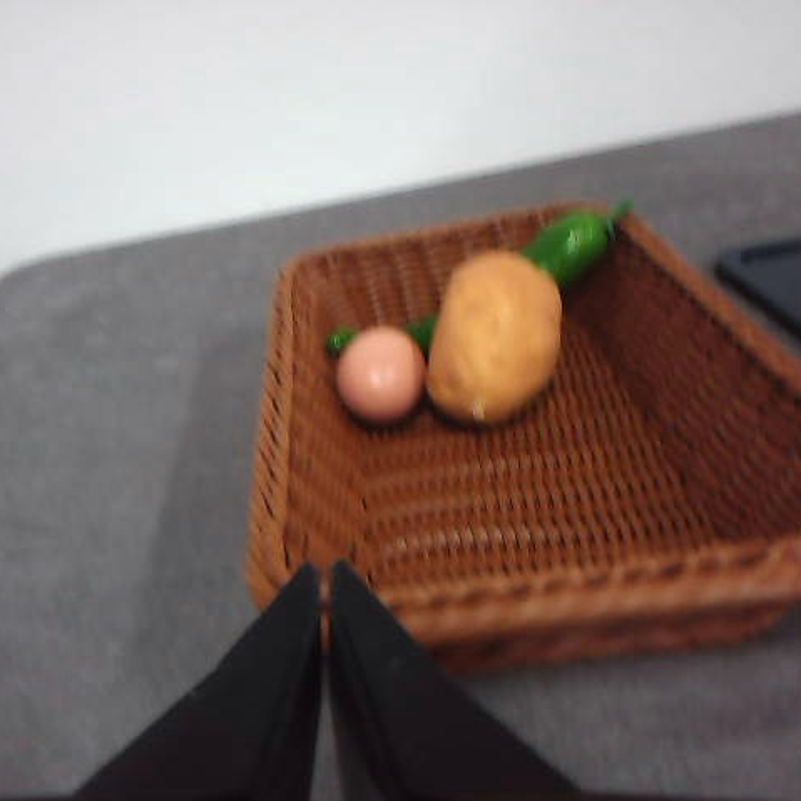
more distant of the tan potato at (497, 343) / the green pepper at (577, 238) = green pepper
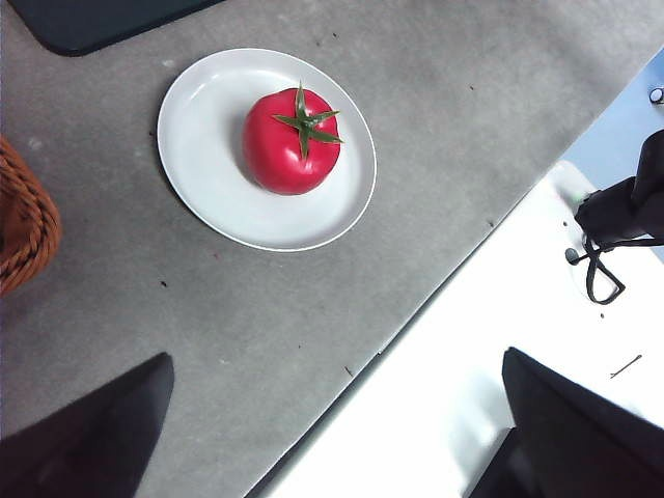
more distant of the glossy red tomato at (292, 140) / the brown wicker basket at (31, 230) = glossy red tomato
